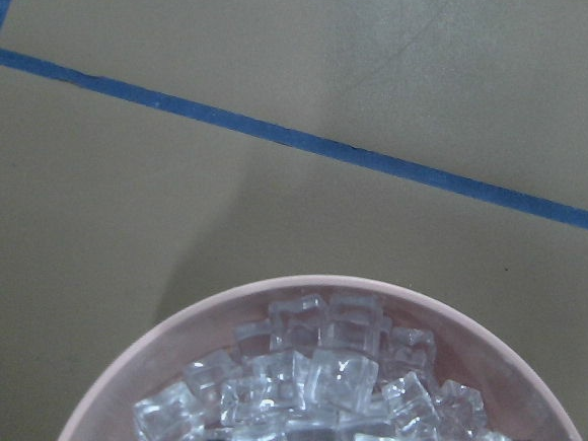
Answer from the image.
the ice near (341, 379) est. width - 2.7 centimeters
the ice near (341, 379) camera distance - 19.6 centimeters
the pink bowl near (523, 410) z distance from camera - 17.9 centimeters
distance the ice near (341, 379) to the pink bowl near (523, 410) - 7.1 centimeters
